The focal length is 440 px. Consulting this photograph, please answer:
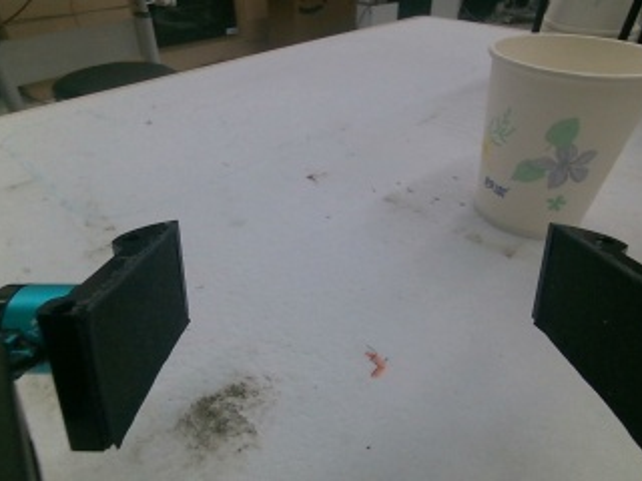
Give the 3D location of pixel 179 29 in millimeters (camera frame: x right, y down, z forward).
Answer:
(-763, -1142, 2336)

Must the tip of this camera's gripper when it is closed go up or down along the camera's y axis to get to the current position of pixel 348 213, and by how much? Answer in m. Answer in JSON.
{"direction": "up", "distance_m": 0.022}

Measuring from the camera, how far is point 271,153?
29.3 centimetres

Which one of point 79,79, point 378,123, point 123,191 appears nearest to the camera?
point 123,191

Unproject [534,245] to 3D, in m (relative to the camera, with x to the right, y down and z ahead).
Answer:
(0.104, 0.002, 0.212)

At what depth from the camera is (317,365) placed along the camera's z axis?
15.6cm

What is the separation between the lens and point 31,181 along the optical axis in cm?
26.6

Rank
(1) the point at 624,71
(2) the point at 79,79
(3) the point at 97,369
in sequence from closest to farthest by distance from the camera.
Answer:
1. (3) the point at 97,369
2. (1) the point at 624,71
3. (2) the point at 79,79

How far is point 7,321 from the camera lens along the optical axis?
0.242 feet

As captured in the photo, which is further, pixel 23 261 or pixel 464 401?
pixel 23 261

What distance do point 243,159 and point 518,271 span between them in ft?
0.589

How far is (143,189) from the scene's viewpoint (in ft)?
0.840

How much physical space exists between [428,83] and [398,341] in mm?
320

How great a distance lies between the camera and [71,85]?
3.060 ft

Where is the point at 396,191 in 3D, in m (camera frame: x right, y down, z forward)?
(0.044, -0.029, 0.253)

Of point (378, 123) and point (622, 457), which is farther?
point (378, 123)

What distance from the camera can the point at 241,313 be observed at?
0.177 m

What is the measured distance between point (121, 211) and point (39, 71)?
5.175 feet

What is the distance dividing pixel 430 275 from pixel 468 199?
0.073m

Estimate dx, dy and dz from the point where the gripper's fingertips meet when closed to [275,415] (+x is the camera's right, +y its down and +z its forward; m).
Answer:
(-0.024, 0.049, 0.027)

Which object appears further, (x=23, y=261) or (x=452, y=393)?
(x=23, y=261)

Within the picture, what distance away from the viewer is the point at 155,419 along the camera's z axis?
140mm

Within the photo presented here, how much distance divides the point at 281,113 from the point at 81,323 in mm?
309

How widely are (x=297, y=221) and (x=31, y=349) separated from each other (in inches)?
6.46

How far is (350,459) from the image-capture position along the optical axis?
12.9 centimetres

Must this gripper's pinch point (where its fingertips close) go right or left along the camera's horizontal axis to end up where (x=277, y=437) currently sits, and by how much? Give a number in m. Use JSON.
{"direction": "left", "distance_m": 0.023}

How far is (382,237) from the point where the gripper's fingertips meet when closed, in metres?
0.107
